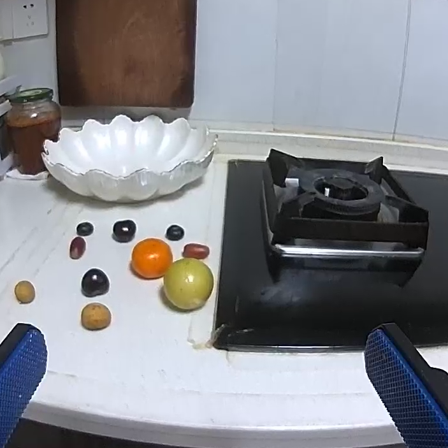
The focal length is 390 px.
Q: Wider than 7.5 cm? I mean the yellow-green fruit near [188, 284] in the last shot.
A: No.
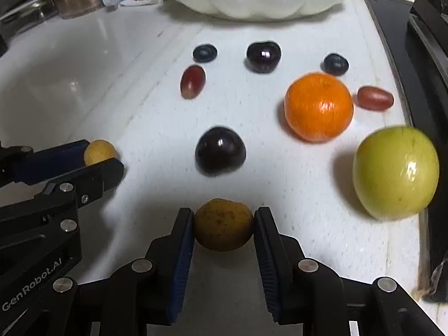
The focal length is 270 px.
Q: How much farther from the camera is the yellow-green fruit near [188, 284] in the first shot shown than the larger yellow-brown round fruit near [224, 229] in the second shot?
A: 25.0 cm.
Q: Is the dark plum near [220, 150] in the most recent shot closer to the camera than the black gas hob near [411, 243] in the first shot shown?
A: Yes.
